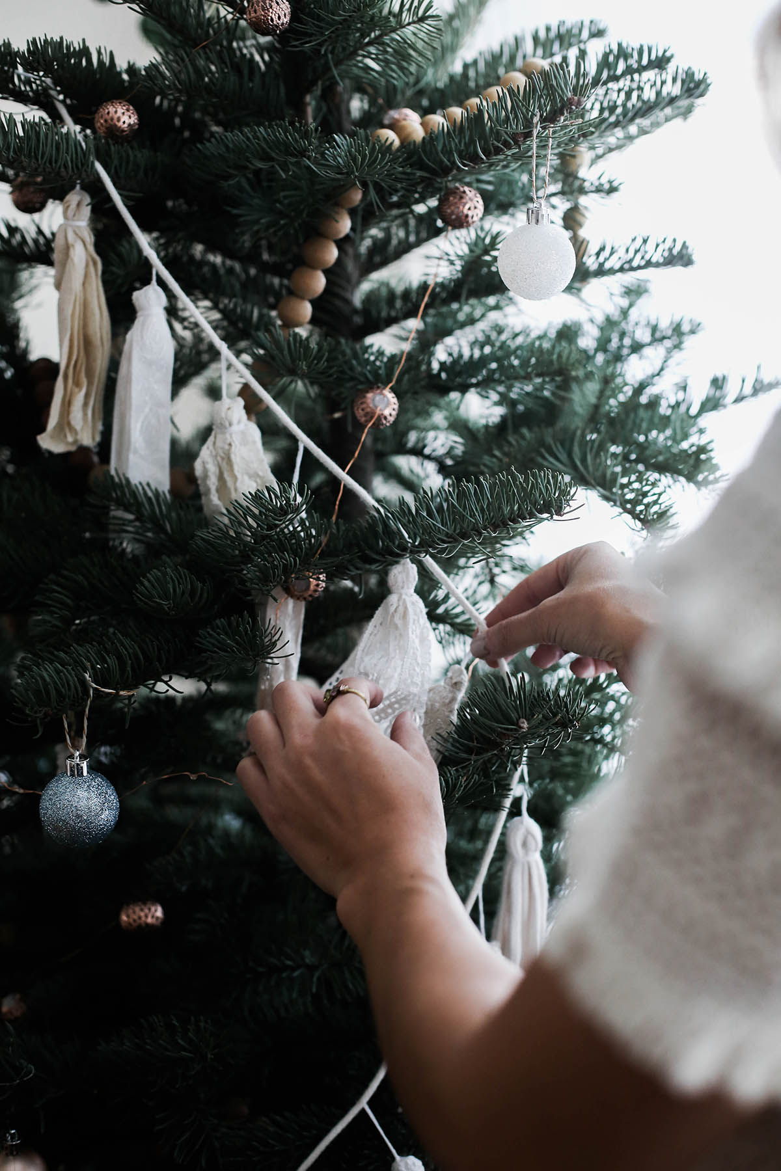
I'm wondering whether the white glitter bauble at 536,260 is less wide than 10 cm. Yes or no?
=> yes
